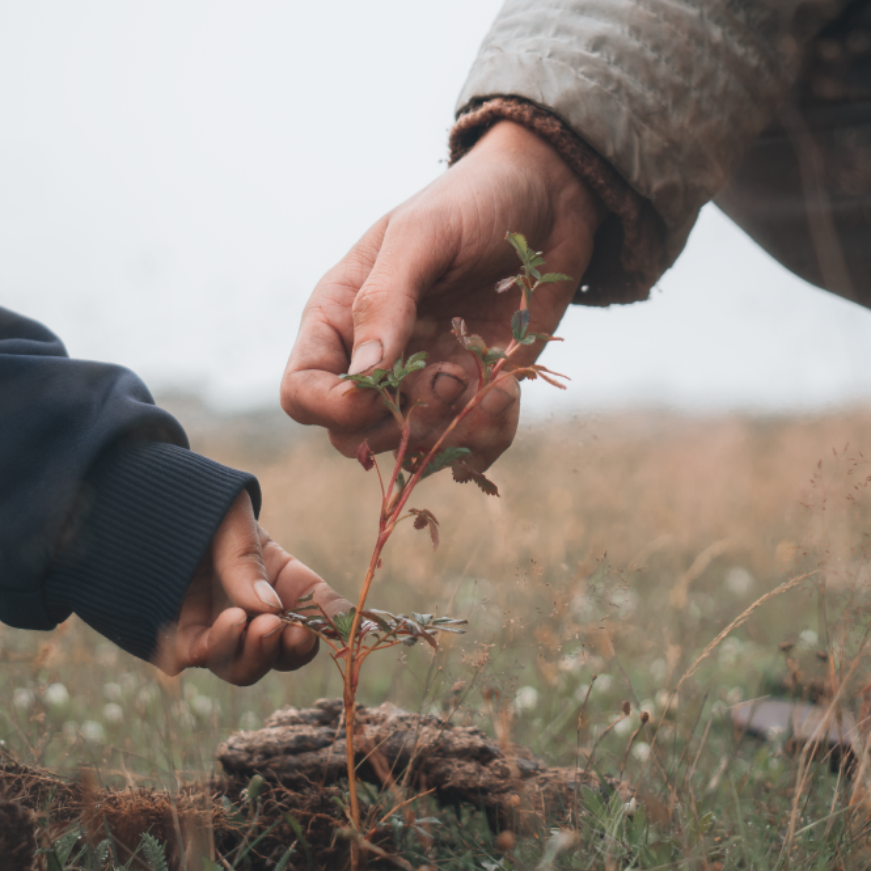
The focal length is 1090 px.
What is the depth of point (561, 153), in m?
0.561
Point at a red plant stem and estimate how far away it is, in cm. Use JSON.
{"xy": [364, 592], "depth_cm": 42.2}
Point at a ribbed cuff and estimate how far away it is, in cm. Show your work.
Location: (142, 540)
Endpoints: (87, 621), (197, 453)
Span in the image = √((197 − 87)² + (621 − 453)²) = 201 px
Physical span ≈ 8.8 cm
Depth = focal length × physical span ÷ span in the image = 1090 × 8.8 ÷ 201 = 47.7 cm
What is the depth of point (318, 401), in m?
0.455
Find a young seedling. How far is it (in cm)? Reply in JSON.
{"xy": [396, 510], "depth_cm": 41.9}
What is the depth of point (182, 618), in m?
0.476
